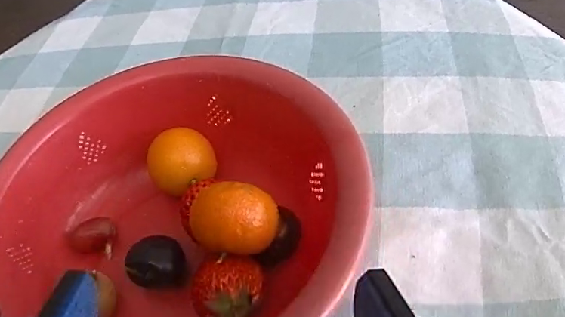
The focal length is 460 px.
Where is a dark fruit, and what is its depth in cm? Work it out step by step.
Position in the image: (156, 262)
Edges: (125, 263), (185, 259)
Size in pixels = √((185 - 125)² + (263 - 259)²) = 60 px
Real size ≈ 3.0 cm
Depth = focal length · real size / size in pixels = 460 · 3.0 / 60 = 23.0 cm
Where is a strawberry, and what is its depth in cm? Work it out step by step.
Position in the image: (228, 282)
Edges: (197, 271), (253, 308)
Size in pixels = √((253 - 197)² + (308 - 271)²) = 67 px
Real size ≈ 3.0 cm
Depth = focal length · real size / size in pixels = 460 · 3.0 / 67 = 20.6 cm
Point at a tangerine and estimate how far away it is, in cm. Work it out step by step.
Position in the image: (232, 218)
Edges: (190, 213), (278, 221)
Size in pixels = √((278 - 190)² + (221 - 213)²) = 88 px
Real size ≈ 3.8 cm
Depth = focal length · real size / size in pixels = 460 · 3.8 / 88 = 19.9 cm
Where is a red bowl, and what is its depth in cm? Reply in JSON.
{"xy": [279, 133], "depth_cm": 24.2}
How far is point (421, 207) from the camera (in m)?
0.227
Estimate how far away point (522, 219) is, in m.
0.205
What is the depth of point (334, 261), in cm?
16.0
